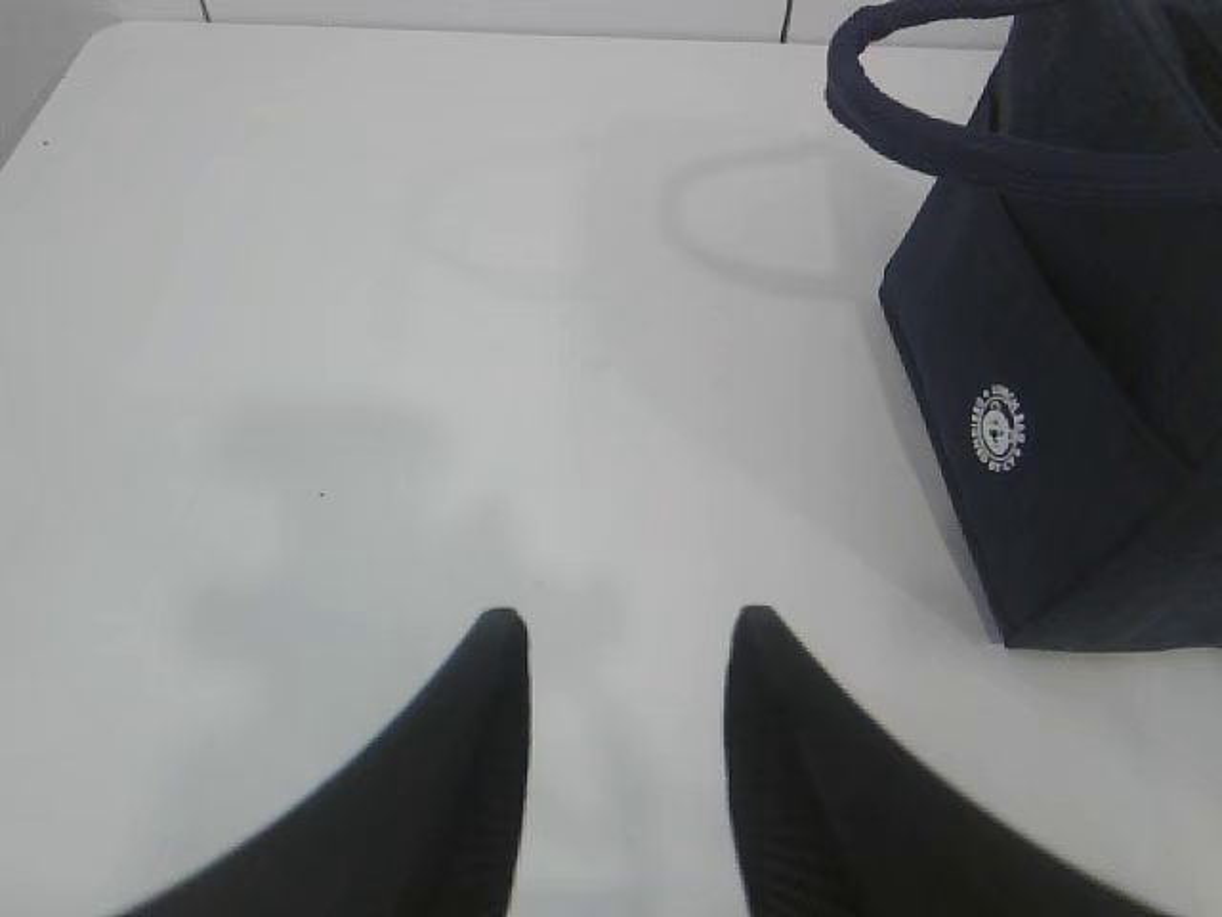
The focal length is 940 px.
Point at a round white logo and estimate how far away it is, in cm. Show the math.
Pixel: (1003, 426)
Endpoints: (998, 384), (998, 472)
Span in the image = 472 − 384 = 88 px
True span ≈ 2.6 cm
Depth = focal length × true span ÷ span in the image = 940 × 2.6 ÷ 88 = 27.8 cm
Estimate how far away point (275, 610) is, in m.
0.292
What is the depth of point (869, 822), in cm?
7.3
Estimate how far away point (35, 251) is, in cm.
39.1
